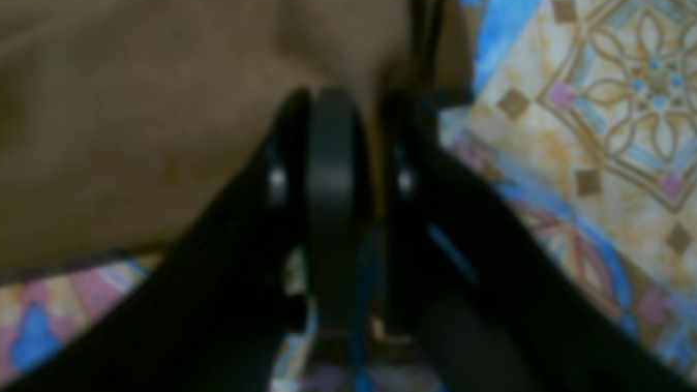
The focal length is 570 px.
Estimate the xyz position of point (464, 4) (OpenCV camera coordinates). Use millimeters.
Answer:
(35, -57, 167)

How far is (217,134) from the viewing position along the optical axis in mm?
143

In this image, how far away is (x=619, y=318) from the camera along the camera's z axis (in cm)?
16.9

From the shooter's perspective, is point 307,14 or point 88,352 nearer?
point 88,352

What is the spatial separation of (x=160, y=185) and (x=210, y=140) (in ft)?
0.06

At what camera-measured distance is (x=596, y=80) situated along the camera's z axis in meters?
0.17

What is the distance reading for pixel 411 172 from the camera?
0.09 metres

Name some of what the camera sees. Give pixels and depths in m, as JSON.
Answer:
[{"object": "table", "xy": [676, 63], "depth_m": 0.174}]

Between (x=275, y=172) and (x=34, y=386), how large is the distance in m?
0.04

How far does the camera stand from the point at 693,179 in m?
0.17

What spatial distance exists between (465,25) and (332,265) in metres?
0.10

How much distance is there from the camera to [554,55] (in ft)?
0.56

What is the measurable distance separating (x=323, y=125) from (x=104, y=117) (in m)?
0.08

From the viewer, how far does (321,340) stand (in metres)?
0.16

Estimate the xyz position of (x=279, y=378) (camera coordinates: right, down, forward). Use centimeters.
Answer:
(-1.9, 5.1, 16.1)

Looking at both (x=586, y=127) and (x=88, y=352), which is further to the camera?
(x=586, y=127)

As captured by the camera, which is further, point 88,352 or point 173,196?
point 173,196

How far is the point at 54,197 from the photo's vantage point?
14.1cm
